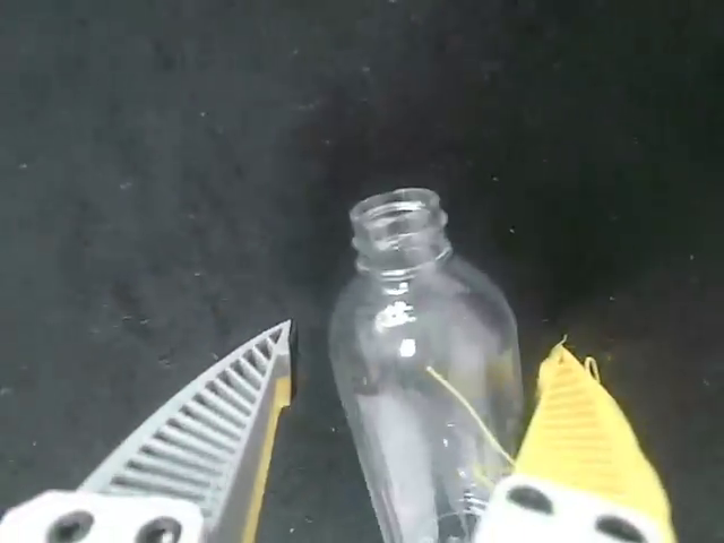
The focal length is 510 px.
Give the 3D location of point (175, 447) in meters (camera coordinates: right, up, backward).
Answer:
(-0.030, -0.032, -0.091)

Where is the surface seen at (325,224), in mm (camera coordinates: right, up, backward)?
(-6, 10, -127)

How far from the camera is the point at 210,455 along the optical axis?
0.296 feet

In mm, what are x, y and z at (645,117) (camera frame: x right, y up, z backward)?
(67, 33, -116)

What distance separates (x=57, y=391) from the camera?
0.485 ft

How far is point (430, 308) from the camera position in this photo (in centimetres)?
11.0

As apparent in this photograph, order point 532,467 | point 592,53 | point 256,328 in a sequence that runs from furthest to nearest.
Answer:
point 256,328 → point 592,53 → point 532,467

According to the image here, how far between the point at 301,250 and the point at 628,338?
0.091 metres

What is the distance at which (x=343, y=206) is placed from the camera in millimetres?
125

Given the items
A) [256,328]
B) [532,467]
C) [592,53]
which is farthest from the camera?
[256,328]

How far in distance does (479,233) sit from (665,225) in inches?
1.78

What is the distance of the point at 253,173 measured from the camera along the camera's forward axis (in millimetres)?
122

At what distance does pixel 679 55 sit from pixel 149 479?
13.4 cm

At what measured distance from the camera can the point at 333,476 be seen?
0.160 m

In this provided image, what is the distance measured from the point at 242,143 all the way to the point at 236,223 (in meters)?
0.020

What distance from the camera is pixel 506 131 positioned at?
0.387 feet

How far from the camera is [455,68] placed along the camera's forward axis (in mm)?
113

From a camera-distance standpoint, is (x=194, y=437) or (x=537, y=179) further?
(x=537, y=179)

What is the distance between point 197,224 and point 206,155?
0.057ft

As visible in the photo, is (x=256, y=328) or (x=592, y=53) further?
(x=256, y=328)

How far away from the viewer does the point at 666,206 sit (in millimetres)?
124

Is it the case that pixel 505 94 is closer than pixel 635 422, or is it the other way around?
pixel 505 94

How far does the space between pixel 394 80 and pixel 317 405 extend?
0.298ft
